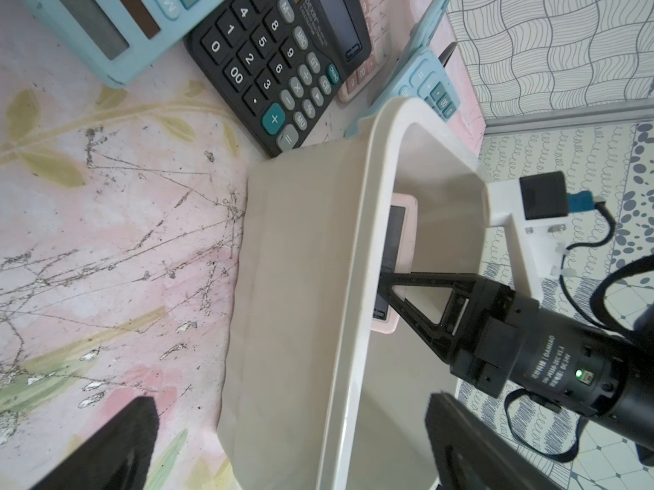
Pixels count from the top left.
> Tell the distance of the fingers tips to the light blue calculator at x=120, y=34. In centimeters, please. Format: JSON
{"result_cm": 19}
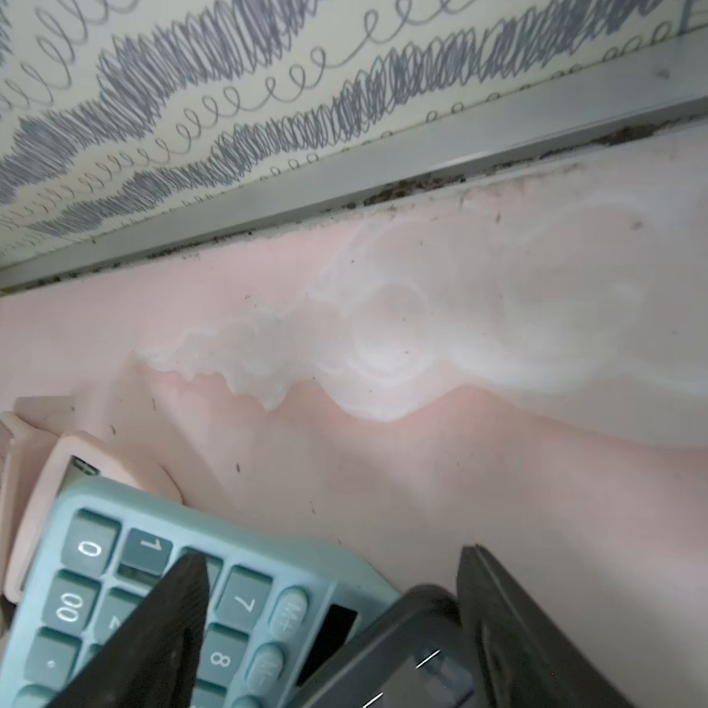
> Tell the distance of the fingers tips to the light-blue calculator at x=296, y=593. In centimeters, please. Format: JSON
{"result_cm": 4}
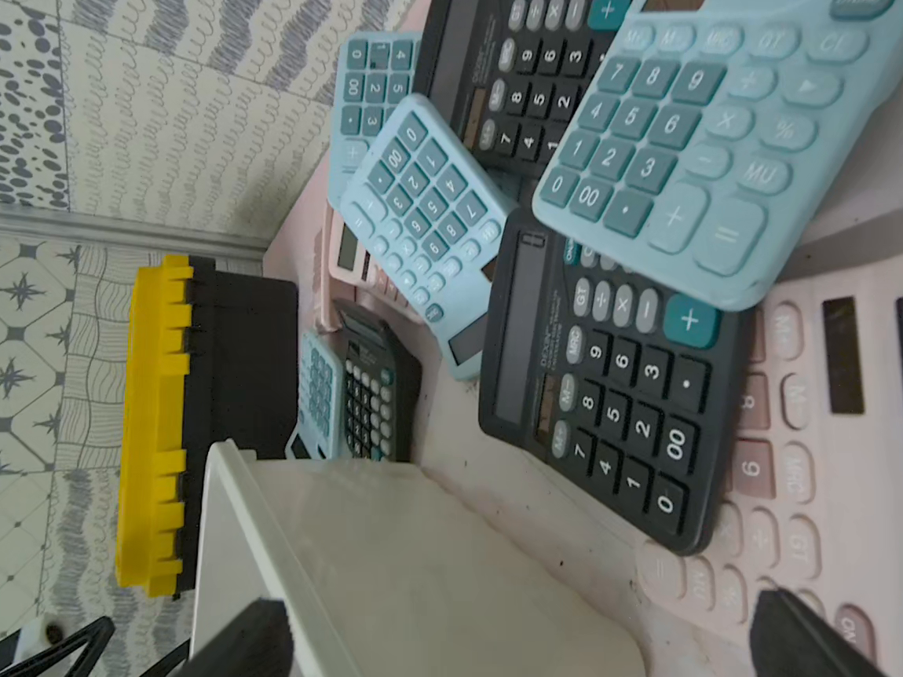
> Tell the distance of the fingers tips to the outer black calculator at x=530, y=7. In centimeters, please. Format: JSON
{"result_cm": 30}
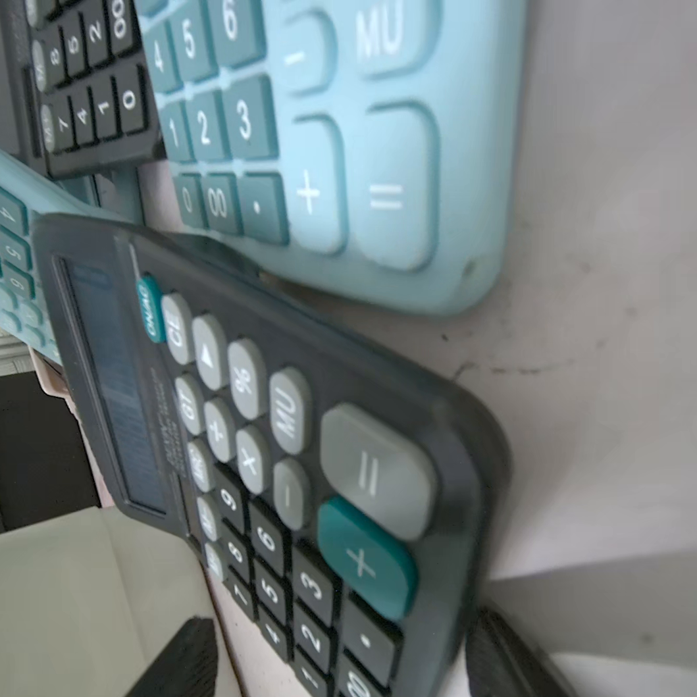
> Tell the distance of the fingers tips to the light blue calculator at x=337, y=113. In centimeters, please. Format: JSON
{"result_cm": 10}
